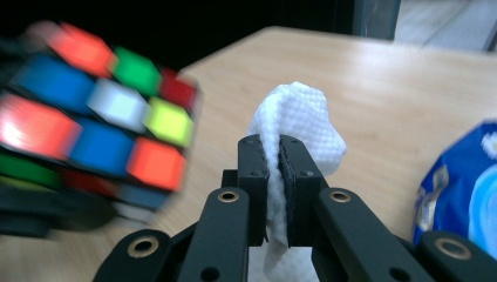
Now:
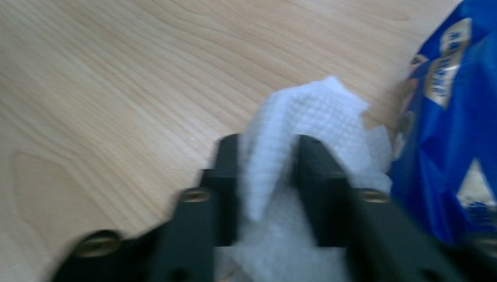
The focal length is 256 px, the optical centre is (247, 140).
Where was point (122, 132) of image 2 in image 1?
hidden
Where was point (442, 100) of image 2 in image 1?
[428, 226]
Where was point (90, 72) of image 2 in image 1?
hidden
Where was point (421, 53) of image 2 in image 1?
[422, 187]
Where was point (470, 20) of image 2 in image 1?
[448, 167]
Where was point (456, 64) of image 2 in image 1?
[436, 201]
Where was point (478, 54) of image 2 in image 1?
[449, 195]
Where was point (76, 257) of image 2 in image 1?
on the gripper
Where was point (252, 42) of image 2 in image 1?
hidden
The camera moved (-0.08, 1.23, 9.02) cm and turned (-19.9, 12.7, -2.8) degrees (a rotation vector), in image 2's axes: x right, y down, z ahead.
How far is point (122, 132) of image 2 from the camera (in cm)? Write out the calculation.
In image 1: hidden, so can't triangulate
Depth ≈ 12.4 cm
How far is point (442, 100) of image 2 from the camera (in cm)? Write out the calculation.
In image 1: (428, 226)
Lens distortion: small
With the camera's turn undone = (428, 226) rotated by (19.9, -12.7, 2.8) degrees = (345, 136)
Parallax in x = 345 − 442 = -97 px
Pixels from centre = 345 − 247 = 98 px
Depth = (focal length × move right − pixels from centre × move ahead) ÷ parallax = (256 × (-0.08) − 98 × 9.02) ÷ (-97) = (-20.48 − 883.96) ÷ (-97) = -904.44 ÷ (-97) = 9.3 cm
